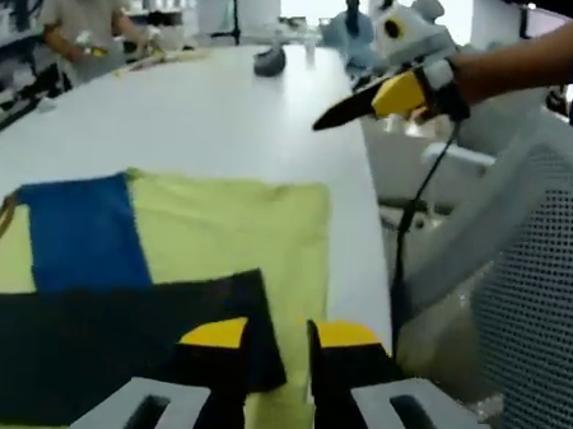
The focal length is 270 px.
Q1. Compute the depth of the blue panel at (83, 232) in camera coordinates. Roughly is fine.
A1. 22 cm

Q2. The garment at (159, 264) is how far from the camera? Roughly is fine.
A2. 20 cm

Q3. farther from camera: pixel (406, 59) or the white table at (210, 111)?
A3. The white table at (210, 111)

Q4. What distance is pixel (99, 24) from the camera at? Roughly is fine.
A4. 91 cm

Q5. Is pixel (315, 196) farther from the camera than pixel (232, 145)?
A5. No

Q6. From the camera's point of view, which is nearer: pixel (297, 367) or pixel (196, 269)?
A6. Pixel (297, 367)

Q7. Give me the depth of pixel (88, 222). Roughly is fine.
A7. 23 cm

